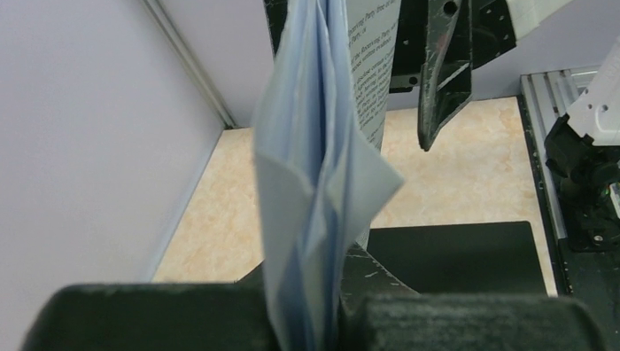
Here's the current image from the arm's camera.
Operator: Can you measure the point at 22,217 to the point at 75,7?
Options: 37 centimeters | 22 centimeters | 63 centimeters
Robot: 37 centimeters
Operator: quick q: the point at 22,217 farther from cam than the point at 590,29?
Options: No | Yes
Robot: No
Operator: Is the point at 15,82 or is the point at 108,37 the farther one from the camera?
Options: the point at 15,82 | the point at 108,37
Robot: the point at 108,37
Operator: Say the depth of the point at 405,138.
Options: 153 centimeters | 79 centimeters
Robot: 79 centimeters
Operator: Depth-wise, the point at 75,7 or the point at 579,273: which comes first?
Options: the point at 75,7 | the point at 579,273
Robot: the point at 579,273
